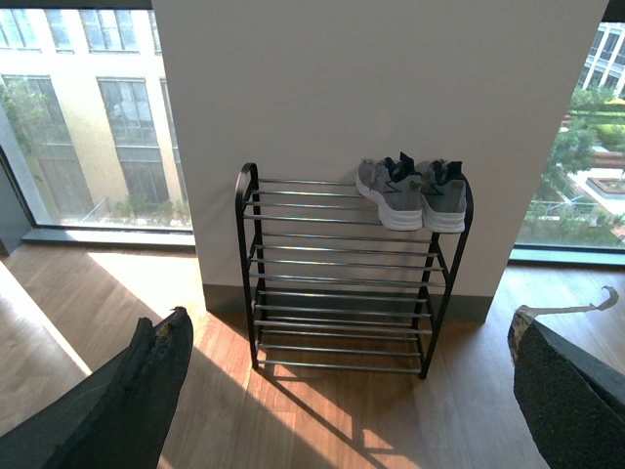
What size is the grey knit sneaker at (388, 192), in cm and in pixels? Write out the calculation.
True size ≈ 14.8 cm
Edges: (388, 158), (389, 229)
Apparent size = √((389 − 388)² + (229 − 158)²) = 71 px
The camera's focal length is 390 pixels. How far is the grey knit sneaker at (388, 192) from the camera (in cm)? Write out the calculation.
Distance from the camera = focal length × true size ÷ apparent size = 390 × 14.8 ÷ 71 = 81.3 cm
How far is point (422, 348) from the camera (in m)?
1.052
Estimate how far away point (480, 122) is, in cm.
83.1
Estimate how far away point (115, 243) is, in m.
1.554
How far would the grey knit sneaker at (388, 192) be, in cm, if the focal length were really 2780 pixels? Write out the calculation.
Distance from the camera = focal length × true size ÷ apparent size = 2780 × 14.8 ÷ 71 = 579.5 cm
